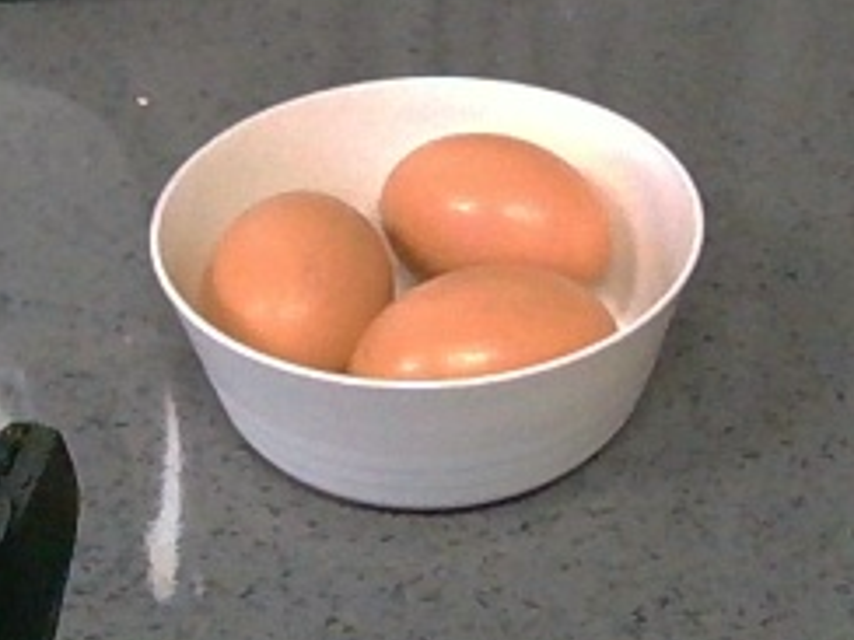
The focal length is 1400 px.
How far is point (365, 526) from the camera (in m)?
0.287
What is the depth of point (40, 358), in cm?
33.4
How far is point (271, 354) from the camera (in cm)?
28.6
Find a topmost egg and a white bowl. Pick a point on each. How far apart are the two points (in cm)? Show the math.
Topmost egg: pixel (477, 201), depth ≈ 32.6 cm
White bowl: pixel (470, 438), depth ≈ 26.8 cm
Offset across the image ≈ 4.4 cm
Depth offset = 32.6 - 26.8 = 5.8 cm
Straight-line distance = sqrt(offset across the image^2 + depth offset^2) = sqrt(4.4^2 + 5.8^2) = 7.3 cm
